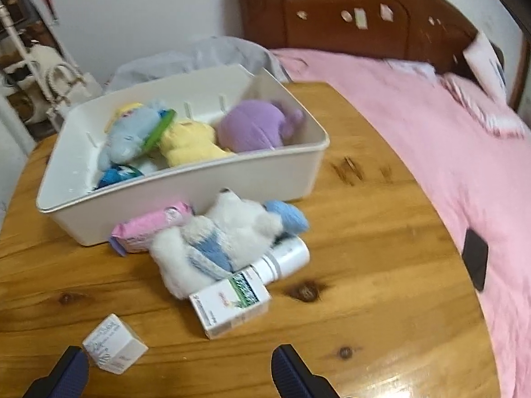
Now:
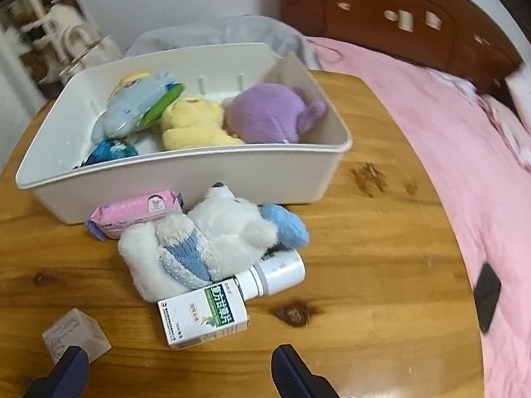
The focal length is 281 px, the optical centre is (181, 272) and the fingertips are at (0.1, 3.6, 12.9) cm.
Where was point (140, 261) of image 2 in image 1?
[171, 260]
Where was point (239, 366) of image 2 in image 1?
[267, 344]
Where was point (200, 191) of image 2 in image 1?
[208, 198]
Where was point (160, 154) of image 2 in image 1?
[169, 171]
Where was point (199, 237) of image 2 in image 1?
[219, 233]
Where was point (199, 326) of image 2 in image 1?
[230, 310]
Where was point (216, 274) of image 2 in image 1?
[237, 264]
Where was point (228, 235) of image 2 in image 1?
[242, 229]
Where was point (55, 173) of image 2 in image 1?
[73, 197]
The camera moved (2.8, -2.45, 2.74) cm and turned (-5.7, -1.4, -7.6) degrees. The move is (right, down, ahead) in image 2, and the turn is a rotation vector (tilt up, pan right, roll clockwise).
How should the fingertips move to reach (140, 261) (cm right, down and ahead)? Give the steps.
Same point in image 1: (171, 260)
Lens distortion: small
Corrected for the turn = (171, 260) rotated by (5.7, 1.4, 7.6) degrees = (181, 231)
Disparity in x = 181 - 140 = 41 px
Pixels from centre = 181 - 181 = 0 px
Depth = (focal length * move right - pixels from centre * move ahead) / disparity = (281 * 2.8 - 0 * 2.74) / 41 = (786.8 - 0) / 41 = 786.8 / 41 = 19.2 cm
Right of the camera = (x - centre x) * depth / focal length = (140 - 181) * 19.2 / 281 = -2.8 cm
Down from the camera = (y - centre y) * depth / focal length = (261 - 272) * 19.2 / 281 = -0.8 cm
From the fingertips = (right, down, depth) - fingertips = (-2.8, -0.8, 19.2) - (0.1, 3.6, 12.9) = (-2.9, -4.4, 6.3) cm
If I closed now, would that point be between the fingertips? no
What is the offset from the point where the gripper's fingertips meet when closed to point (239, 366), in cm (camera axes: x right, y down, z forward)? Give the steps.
Same point in image 1: (267, 344)
Lens distortion: small
Corrected for the turn = (267, 344) rotated by (5.7, 1.4, 7.6) degrees = (264, 326)
Disparity in y = 326 - 366 = -40 px
Pixels from centre = 326 - 272 = 54 px
Depth = (focal length * move down - pixels from centre * move ahead) / disparity = (281 * (-2.45) - 54 * 2.74) / (-40) = (-688.45 - 147.96) / (-40) = -836.41 / (-40) = 20.9 cm
Right of the camera ≈ 4.6 cm
Down from the camera ≈ 7.4 cm
From the fingertips = (right, down, depth) - fingertips = (4.6, 7.4, 20.9) - (0.1, 3.6, 12.9) = (4.5, 3.8, 8.0) cm
If I closed now, would that point be between the fingertips? no
